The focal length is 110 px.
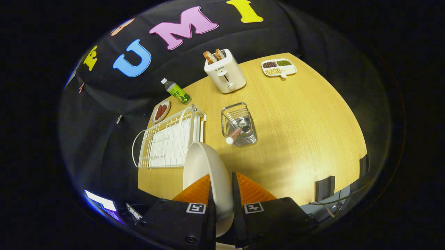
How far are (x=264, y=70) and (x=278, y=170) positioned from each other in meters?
0.49

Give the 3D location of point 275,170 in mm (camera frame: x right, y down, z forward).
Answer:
(128, 118, 255)

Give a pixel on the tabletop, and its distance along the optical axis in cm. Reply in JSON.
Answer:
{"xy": [299, 131], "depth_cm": 27.2}

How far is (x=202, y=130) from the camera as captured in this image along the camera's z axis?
44.1 cm

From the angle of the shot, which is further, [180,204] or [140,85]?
[140,85]

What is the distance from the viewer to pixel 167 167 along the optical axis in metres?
0.45

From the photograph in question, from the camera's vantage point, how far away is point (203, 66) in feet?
2.09

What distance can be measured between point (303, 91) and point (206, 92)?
0.47 meters

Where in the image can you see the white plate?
(205, 167)

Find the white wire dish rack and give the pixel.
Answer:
(166,139)

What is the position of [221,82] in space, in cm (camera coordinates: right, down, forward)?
(-1.7, -22.1, 43.0)

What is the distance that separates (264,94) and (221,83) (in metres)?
0.18

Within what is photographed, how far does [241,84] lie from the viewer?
1.470 feet

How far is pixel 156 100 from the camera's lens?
0.82 meters

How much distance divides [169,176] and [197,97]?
48.9cm

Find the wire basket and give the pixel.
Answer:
(240, 123)

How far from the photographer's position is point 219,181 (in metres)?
0.10

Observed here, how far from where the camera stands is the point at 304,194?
177 mm

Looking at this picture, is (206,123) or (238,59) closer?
(206,123)

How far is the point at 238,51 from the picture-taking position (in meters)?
0.57
